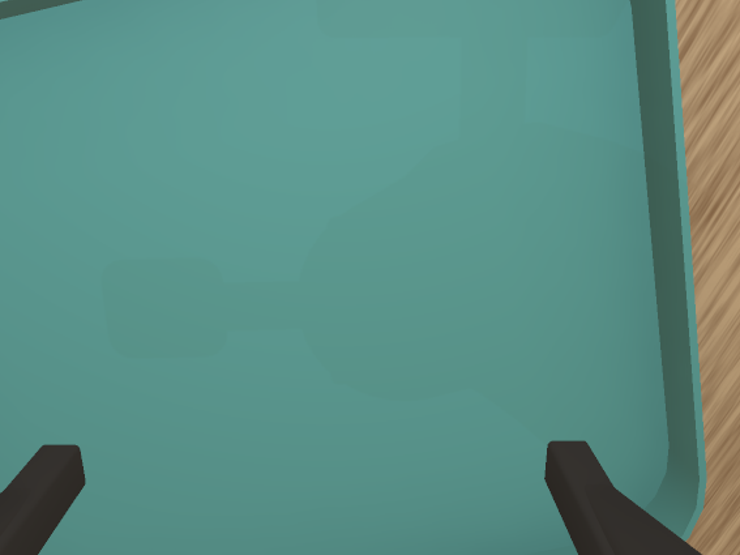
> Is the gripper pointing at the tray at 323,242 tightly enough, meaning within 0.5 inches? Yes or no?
No
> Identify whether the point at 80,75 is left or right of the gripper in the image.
Left
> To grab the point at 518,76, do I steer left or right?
Right
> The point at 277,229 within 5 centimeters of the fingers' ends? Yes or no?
No
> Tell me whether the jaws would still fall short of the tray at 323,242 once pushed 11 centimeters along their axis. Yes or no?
No
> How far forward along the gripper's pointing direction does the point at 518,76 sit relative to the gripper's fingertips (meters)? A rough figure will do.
Around 0.06 meters
